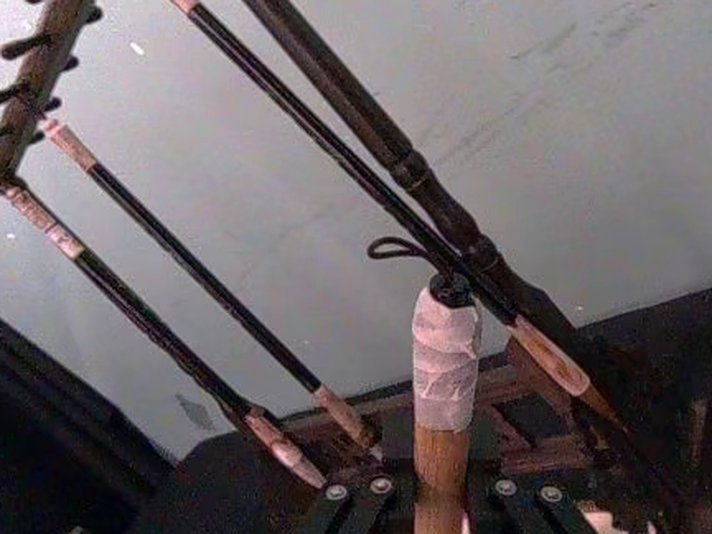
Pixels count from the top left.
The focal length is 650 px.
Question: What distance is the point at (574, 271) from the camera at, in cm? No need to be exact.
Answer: I'd estimate 44 cm.

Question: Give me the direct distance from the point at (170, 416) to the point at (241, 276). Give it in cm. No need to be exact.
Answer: I'd say 44 cm.

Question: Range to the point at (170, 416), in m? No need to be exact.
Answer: Estimated at 0.99 m.

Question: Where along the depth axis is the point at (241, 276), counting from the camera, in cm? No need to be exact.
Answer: It's about 64 cm away.

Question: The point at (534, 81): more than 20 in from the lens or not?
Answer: No.

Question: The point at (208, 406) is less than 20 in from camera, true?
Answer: No.

